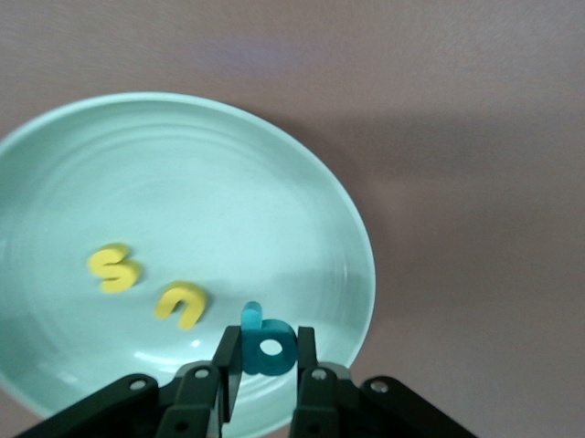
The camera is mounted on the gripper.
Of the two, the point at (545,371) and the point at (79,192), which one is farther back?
The point at (545,371)
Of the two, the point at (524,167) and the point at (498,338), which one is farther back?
The point at (498,338)
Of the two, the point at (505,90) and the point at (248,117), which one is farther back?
The point at (505,90)
